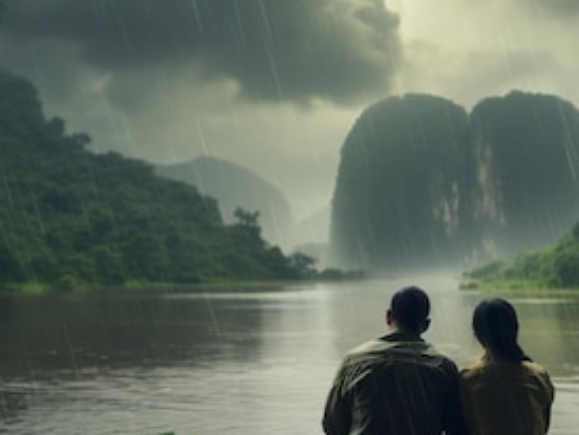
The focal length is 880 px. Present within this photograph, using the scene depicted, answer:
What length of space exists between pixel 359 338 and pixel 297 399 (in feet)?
49.9

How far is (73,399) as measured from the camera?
17450 mm

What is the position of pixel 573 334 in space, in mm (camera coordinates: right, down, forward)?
(10358, 4275, 30895)

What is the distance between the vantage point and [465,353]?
24416mm

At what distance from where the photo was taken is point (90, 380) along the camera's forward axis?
20461 millimetres

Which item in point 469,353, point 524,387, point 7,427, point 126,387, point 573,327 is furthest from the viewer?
point 573,327

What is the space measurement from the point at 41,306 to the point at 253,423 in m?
46.8

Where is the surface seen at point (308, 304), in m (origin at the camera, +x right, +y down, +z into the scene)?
(1.52, 6.60, 66.98)

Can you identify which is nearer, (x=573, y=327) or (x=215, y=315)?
(x=573, y=327)

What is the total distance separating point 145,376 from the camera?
21.2 meters

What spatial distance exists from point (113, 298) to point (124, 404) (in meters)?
59.5

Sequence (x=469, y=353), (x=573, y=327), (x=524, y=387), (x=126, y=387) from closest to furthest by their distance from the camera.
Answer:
(x=524, y=387) → (x=126, y=387) → (x=469, y=353) → (x=573, y=327)

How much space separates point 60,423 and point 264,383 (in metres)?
5.95

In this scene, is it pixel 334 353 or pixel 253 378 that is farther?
pixel 334 353

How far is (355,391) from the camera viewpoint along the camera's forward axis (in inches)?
197

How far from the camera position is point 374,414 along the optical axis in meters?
4.90

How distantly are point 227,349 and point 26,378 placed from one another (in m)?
8.83

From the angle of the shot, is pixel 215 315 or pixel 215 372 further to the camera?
pixel 215 315

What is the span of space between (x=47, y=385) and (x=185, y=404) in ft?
14.3

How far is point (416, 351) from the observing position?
500 centimetres

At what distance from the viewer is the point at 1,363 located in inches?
941

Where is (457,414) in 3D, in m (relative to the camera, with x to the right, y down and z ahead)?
(0.97, 1.15, 5.02)

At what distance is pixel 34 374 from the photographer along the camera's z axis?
21568mm
